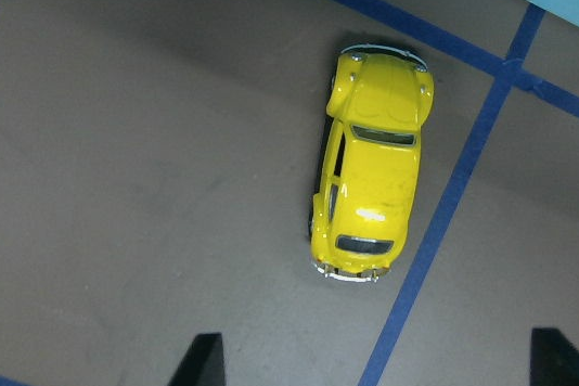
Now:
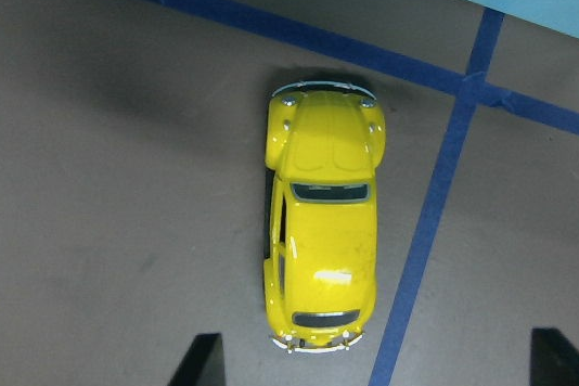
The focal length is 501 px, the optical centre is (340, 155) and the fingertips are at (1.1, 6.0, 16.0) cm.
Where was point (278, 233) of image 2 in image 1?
[333, 167]
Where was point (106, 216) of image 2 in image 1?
[185, 138]
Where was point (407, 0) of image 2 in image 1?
out of view
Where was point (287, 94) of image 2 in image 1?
[355, 52]
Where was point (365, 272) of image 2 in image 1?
[404, 207]
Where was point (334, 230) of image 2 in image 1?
[383, 167]
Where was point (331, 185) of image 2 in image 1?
[384, 131]
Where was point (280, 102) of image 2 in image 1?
[348, 57]
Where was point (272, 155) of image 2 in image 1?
[335, 102]
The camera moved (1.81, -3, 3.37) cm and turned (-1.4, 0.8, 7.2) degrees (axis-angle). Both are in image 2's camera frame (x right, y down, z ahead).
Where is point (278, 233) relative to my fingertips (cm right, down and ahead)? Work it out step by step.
In image 1: (333, 167)
Lens distortion: small
Corrected for the turn = (333, 167) rotated by (1.4, -0.8, -7.2) degrees = (327, 156)
Shift in y = 156 - 233 = -77 px
Pixels from centre = 156 - 155 = 1 px
Depth = (focal length · move down - pixels from centre · move ahead) / shift = (501 · (-3) - 1 · 3.37) / (-77) = (-1503 - 3.37) / (-77) = -1506.37 / (-77) = 19.6 cm
Right of the camera = (x - centre x) · depth / focal length = (278 - 340) · 19.6 / 501 = -2.4 cm
Down from the camera = (y - centre y) · depth / focal length = (233 - 155) · 19.6 / 501 = 3.1 cm
Offset = (right, down, depth) - fingertips = (-2.4, 3.1, 19.6) - (1.1, 6.0, 16.0) = (-3.5, -2.9, 3.6) cm
If I closed now, would that point be between the fingertips? no
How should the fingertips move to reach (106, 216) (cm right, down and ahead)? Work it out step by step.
In image 1: (185, 138)
Lens distortion: small
Corrected for the turn = (185, 138) rotated by (1.4, -0.8, -7.2) degrees = (176, 146)
Shift in x = 176 - 106 = 70 px
Pixels from centre = 176 - 340 = -164 px
Depth = (focal length · move right - pixels from centre · move ahead) / shift = (501 · 1.81 - (-164) · 3.37) / 70 = (906.81 - (-552.68)) / 70 = 1459.49 / 70 = 20.8 cm
Right of the camera = (x - centre x) · depth / focal length = (106 - 340) · 20.8 / 501 = -9.7 cm
Down from the camera = (y - centre y) · depth / focal length = (216 - 155) · 20.8 / 501 = 2.5 cm
Offset = (right, down, depth) - fingertips = (-9.7, 2.5, 20.8) - (1.1, 6.0, 16.0) = (-10.8, -3.5, 4.8) cm
If I closed now, would that point be between the fingertips? no
